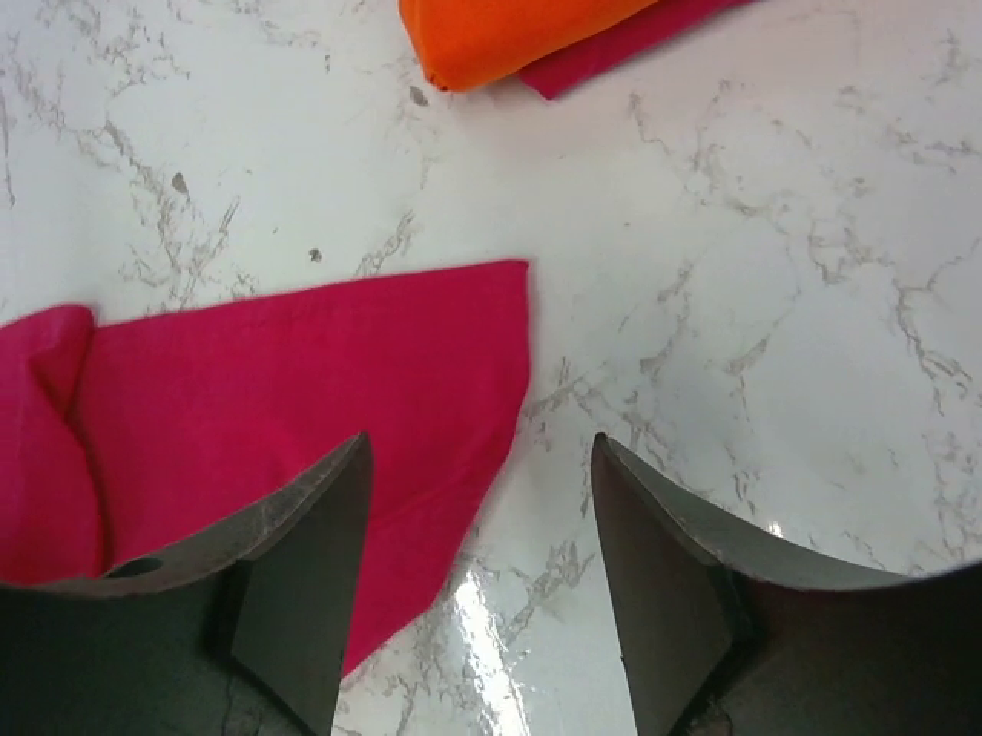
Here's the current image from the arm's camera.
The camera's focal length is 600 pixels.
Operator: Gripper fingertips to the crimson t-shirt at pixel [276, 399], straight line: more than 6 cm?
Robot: yes
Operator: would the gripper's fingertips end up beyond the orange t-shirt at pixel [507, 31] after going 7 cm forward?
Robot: no
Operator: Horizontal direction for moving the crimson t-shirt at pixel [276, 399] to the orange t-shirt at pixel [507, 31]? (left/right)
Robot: right
